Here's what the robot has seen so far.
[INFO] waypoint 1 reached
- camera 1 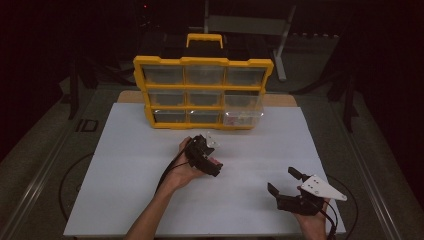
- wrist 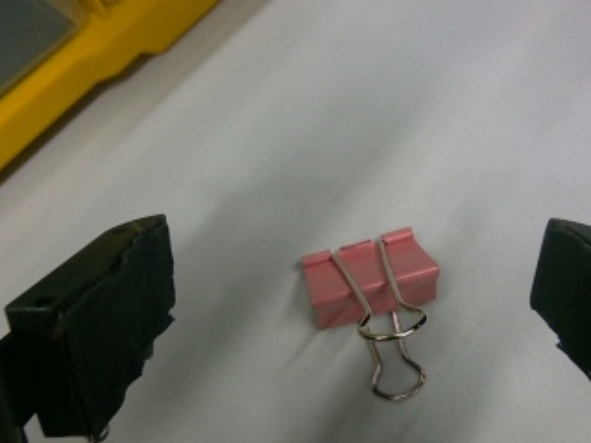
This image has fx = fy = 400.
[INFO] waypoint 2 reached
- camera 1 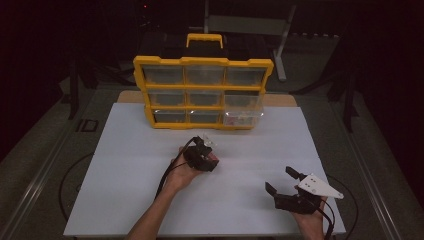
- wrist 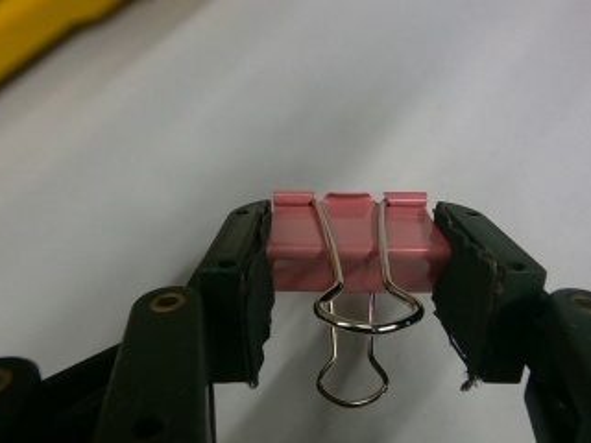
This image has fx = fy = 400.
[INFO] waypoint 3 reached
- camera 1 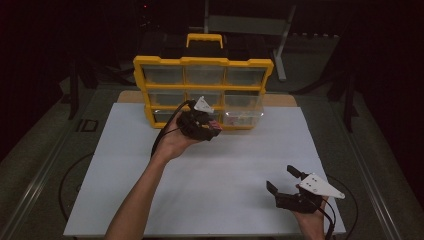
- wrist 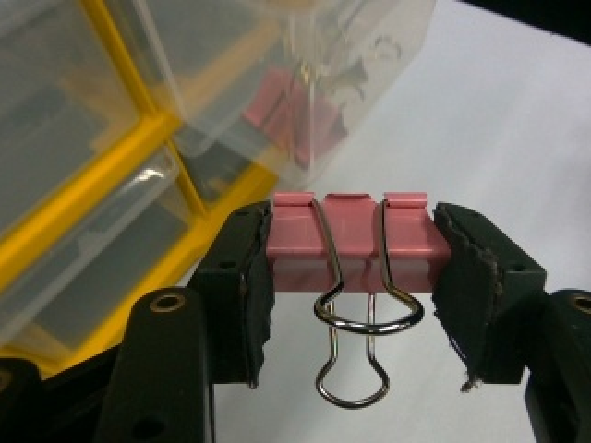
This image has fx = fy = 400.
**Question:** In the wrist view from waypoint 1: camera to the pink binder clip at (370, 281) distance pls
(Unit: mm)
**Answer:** 132

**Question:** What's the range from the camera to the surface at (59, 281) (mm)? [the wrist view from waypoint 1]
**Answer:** 68

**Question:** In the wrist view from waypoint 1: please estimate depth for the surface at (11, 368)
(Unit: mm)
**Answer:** 61

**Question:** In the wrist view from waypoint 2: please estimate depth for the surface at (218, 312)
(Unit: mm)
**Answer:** 73

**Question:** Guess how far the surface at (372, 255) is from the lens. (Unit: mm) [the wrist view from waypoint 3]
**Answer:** 86

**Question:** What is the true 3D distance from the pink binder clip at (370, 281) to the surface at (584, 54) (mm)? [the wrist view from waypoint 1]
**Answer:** 146

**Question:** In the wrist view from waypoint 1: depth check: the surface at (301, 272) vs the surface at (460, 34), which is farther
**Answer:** surface at (460, 34)

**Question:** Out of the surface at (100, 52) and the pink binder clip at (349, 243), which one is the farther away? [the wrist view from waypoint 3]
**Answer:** surface at (100, 52)

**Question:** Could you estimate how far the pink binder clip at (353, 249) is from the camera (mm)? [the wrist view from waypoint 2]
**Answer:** 84

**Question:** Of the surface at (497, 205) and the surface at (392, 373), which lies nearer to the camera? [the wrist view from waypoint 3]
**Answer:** surface at (392, 373)

